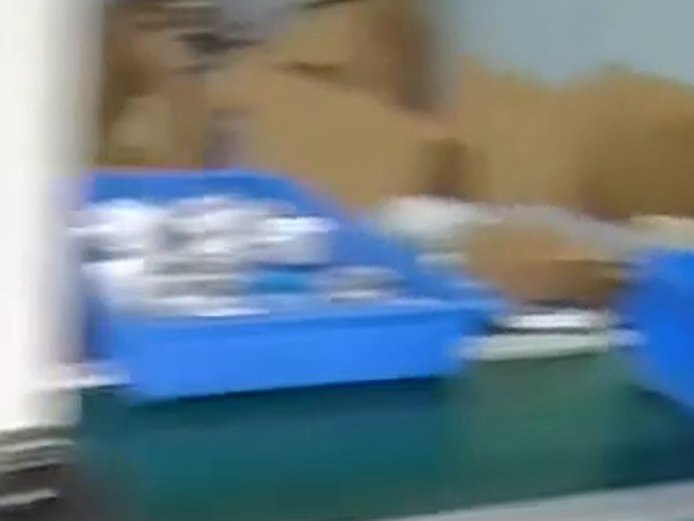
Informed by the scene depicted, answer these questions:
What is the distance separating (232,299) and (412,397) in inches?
8.02

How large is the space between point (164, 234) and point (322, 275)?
0.648 ft

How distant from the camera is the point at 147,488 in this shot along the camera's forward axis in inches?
45.42

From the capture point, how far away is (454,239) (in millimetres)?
1659

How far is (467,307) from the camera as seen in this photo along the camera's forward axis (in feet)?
4.193

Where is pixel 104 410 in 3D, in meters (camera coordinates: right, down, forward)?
(-0.219, 0.136, 1.130)

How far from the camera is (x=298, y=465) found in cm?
121.8

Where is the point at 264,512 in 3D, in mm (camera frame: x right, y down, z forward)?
(-79, 242, 1205)

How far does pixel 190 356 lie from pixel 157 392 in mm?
62

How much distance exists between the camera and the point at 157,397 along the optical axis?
1134 millimetres

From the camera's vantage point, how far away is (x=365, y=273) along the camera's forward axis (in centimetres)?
133.0

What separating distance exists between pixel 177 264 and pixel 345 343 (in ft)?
0.768

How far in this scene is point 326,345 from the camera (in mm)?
1235

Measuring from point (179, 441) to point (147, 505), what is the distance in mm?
66

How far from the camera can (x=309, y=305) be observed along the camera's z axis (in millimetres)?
1277

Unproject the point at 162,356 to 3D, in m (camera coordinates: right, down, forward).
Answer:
(-0.172, 0.090, 1.173)

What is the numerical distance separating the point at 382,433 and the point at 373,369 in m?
0.065

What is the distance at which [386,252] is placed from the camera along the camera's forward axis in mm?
1436
